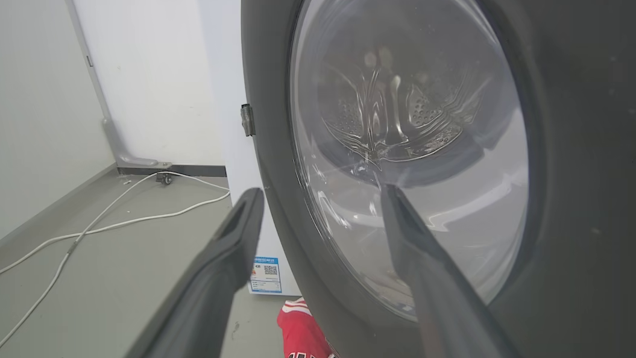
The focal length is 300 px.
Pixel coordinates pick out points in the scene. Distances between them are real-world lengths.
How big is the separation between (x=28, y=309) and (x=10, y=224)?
0.276 m

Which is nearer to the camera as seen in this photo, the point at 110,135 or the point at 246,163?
the point at 246,163

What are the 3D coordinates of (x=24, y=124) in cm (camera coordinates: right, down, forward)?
(-83.6, -15.6, 84.6)

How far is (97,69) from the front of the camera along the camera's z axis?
1.048m

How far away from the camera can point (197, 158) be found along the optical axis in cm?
119.4

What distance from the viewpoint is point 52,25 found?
895mm

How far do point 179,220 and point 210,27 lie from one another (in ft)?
2.435

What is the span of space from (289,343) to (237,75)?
1.300 ft

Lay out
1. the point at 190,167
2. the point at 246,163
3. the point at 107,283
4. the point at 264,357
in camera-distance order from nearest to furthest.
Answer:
the point at 246,163 → the point at 264,357 → the point at 107,283 → the point at 190,167

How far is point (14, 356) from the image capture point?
0.602 meters

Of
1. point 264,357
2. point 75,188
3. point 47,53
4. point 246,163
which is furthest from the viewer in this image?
point 75,188

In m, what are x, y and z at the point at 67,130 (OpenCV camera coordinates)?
(-0.819, -0.159, 0.981)

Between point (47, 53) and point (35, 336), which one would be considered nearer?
point (35, 336)

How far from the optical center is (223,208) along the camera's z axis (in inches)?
40.91

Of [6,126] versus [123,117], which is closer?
[6,126]

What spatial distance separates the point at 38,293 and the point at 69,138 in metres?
0.500

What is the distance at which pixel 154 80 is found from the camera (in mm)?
1051

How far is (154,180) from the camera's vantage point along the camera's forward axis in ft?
3.994

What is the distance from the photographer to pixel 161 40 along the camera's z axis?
0.978 meters

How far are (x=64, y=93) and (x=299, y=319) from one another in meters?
1.055

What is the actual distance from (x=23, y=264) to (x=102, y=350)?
451 millimetres

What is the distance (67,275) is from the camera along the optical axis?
795mm

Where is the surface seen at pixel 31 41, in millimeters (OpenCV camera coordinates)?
(-820, -393, 838)
